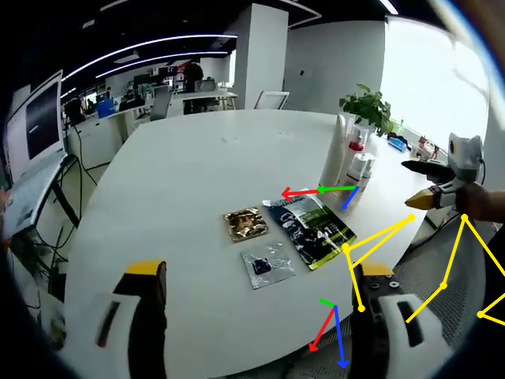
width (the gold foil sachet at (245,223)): 0.062 m
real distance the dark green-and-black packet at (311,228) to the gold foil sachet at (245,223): 0.113 m
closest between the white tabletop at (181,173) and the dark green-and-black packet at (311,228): the dark green-and-black packet
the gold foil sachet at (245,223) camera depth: 0.279 m
